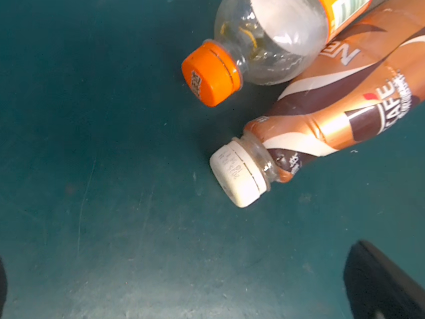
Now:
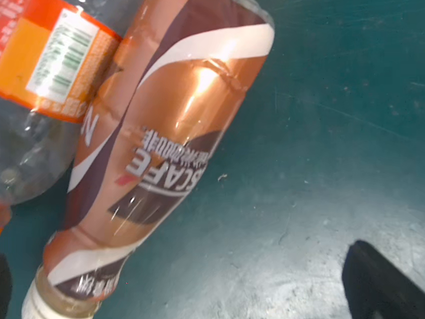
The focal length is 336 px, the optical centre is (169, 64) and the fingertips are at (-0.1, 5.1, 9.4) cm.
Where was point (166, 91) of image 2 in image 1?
[417, 57]
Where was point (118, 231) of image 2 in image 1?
[338, 133]
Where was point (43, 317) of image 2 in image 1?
[247, 169]
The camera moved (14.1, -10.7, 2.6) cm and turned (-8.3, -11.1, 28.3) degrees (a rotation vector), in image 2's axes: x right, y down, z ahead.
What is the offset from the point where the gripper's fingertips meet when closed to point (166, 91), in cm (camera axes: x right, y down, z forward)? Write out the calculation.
Same point in image 1: (417, 57)
Lens distortion: small
Corrected for the turn = (417, 57) rotated by (8.3, 11.1, -28.3) degrees = (492, -160)
Shift in x = 492 − 166 = 326 px
Pixels from centre = 492 − 169 = 323 px
Depth = (focal length × move right − pixels from centre × move ahead) ÷ shift = (336 × 14.1 − 323 × 2.6) ÷ 326 = (4737.6 − 839.8) ÷ 326 = 3897.8 ÷ 326 = 12.0 cm
Right of the camera = (x − centre x) × depth ÷ focal length = (166 − 169) × 12.0 ÷ 336 = -0.1 cm
Down from the camera = (y − centre y) × depth ÷ focal length = (91 − 64) × 12.0 ÷ 336 = 1.0 cm
Offset = (right, down, depth) − fingertips = (-0.1, 1.0, 12.0) − (-0.1, 5.1, 9.4) = (0.0, -4.1, 2.6) cm
Between the fingers? no
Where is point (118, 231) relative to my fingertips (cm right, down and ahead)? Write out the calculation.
Same point in image 1: (338, 133)
Lens distortion: small
Corrected for the turn = (338, 133) rotated by (8.3, 11.1, -28.3) degrees = (430, -26)
Shift in x = 430 − 118 = 312 px
Pixels from centre = 430 − 169 = 261 px
Depth = (focal length × move right − pixels from centre × move ahead) ÷ shift = (336 × 14.1 − 261 × 2.6) ÷ 312 = (4737.6 − 678.6) ÷ 312 = 4059 ÷ 312 = 13.0 cm
Right of the camera ≈ -2.0 cm
Down from the camera ≈ 6.0 cm
Offset = (right, down, depth) − fingertips = (-2.0, 6.0, 13.0) − (-0.1, 5.1, 9.4) = (-1.9, 0.9, 3.6) cm
Between the fingers? no
